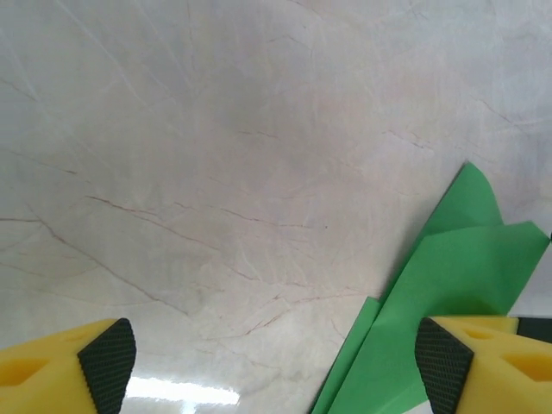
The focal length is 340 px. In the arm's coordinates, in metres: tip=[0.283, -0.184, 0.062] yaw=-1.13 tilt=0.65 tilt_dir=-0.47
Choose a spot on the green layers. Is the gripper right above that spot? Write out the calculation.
Green layers: pixel (448, 285)
Going straight down, the gripper lands at: (212, 291)
Error right in the image ≈ 0.126 m
Error up in the image ≈ -0.013 m
Image right, in the arm's axes = (cos(yaw), sin(yaw)) = (cos(-1.13), sin(-1.13)) = (0.427, -0.904)
Image up, in the arm's axes = (-sin(yaw), cos(yaw)) = (0.904, 0.427)
Move = error right × image right + error up × image up = 0.126 × (0.427, -0.904) + (-0.013) × (0.904, 0.427) = (0.042, -0.119) m
New position = tip + move = (0.283, -0.184) + (0.042, -0.119) = (0.325, -0.303) m
Length of the move = √(0.042² + (-0.119)²) = 0.126 m
Lined up (within 0.02 m)? 0.126 ≥ 0.02, so no
